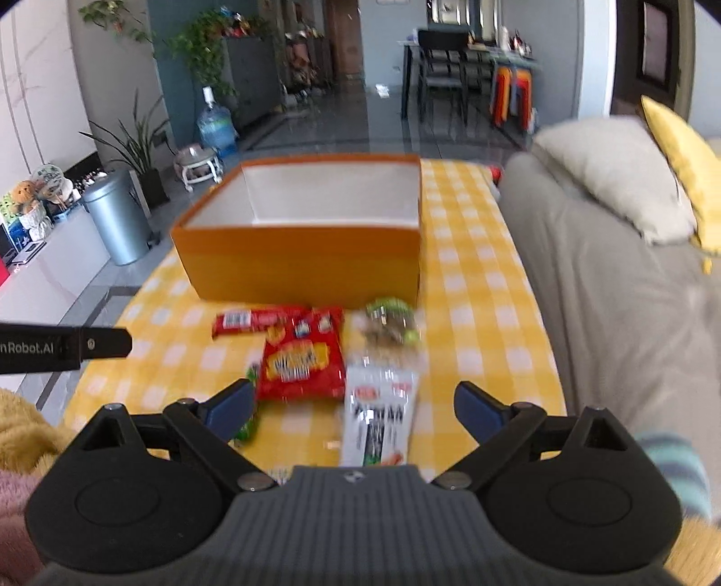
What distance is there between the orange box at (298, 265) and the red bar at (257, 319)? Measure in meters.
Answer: 0.082
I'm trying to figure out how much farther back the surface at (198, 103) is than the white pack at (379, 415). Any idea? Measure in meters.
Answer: 1.942
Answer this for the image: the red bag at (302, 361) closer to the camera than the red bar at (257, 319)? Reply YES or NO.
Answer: YES
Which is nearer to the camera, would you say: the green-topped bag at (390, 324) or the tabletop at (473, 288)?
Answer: green-topped bag
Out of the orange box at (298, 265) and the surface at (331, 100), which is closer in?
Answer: orange box at (298, 265)
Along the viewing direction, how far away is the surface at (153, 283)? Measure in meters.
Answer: 0.473
